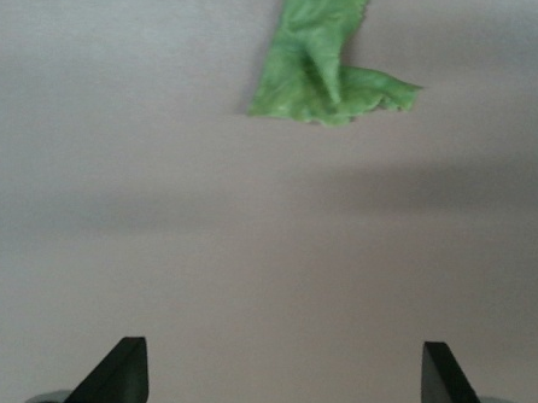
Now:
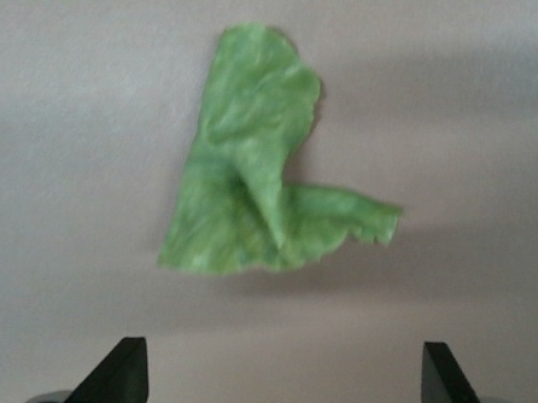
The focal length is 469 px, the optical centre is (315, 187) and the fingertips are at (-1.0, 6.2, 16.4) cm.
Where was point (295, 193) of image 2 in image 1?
[344, 72]
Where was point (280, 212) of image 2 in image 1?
[336, 81]
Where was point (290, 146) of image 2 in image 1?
[345, 35]
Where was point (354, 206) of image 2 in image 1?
[385, 83]
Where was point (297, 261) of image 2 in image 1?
[344, 118]
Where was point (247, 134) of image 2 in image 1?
[316, 25]
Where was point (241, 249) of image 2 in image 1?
[307, 107]
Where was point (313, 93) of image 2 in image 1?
out of view
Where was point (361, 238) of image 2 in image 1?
[389, 105]
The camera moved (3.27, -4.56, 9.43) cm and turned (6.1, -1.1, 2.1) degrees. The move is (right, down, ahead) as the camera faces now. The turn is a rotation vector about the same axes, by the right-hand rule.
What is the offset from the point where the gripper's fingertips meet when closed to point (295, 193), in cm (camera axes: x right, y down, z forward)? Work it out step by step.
Same point in image 1: (344, 72)
Lens distortion: small
Without the rotation = (344, 72) rotated by (-6.1, 1.1, -2.1) degrees = (349, 123)
Shift in y = 123 − 193 = -70 px
Pixels from centre = 123 − 187 = -64 px
Depth = (focal length × move down − pixels from centre × move ahead) ÷ shift = (469 × (-4.56) − (-64) × 9.43) ÷ (-70) = (-2138.64 − (-603.52)) ÷ (-70) = -1535.12 ÷ (-70) = 21.9 cm
Right of the camera = (x − centre x) × depth ÷ focal length = (295 − 315) × 21.9 ÷ 469 = -0.9 cm
Down from the camera = (y − centre y) × depth ÷ focal length = (193 − 187) × 21.9 ÷ 469 = 0.3 cm
Offset = (right, down, depth) − fingertips = (-0.9, 0.3, 21.9) − (-1.0, 6.2, 16.4) = (0.1, -5.9, 5.5) cm
Between the fingers? no
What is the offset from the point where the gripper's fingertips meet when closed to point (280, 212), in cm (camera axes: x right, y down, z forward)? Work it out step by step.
Same point in image 1: (336, 81)
Lens distortion: small
Without the rotation = (336, 81) rotated by (-6.1, 1.1, -2.1) degrees = (342, 132)
Shift in y = 132 − 212 = -80 px
Pixels from centre = 132 − 187 = -55 px
Depth = (focal length × move down − pixels from centre × move ahead) ÷ shift = (469 × (-4.56) − (-55) × 9.43) ÷ (-80) = (-2138.64 − (-518.65)) ÷ (-80) = -1619.99 ÷ (-80) = 20.2 cm
Right of the camera = (x − centre x) × depth ÷ focal length = (280 − 315) × 20.2 ÷ 469 = -1.5 cm
Down from the camera = (y − centre y) × depth ÷ focal length = (212 − 187) × 20.2 ÷ 469 = 1.1 cm
Offset = (right, down, depth) − fingertips = (-1.5, 1.1, 20.2) − (-1.0, 6.2, 16.4) = (-0.5, -5.1, 3.8) cm
Between the fingers? no
